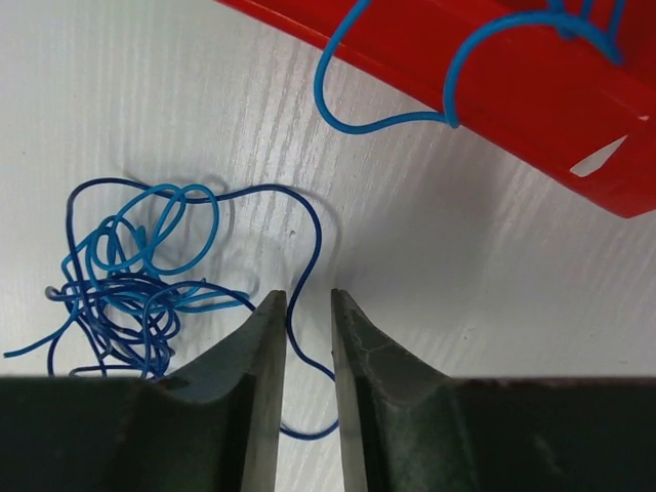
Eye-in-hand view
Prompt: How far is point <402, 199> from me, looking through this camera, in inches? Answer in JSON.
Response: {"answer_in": 5.4}

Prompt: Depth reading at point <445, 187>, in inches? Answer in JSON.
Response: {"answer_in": 5.2}

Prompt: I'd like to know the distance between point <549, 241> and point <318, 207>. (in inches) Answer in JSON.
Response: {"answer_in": 2.8}

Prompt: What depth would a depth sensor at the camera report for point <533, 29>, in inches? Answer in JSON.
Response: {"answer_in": 2.9}

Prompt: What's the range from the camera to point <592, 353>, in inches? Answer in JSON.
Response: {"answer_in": 5.4}

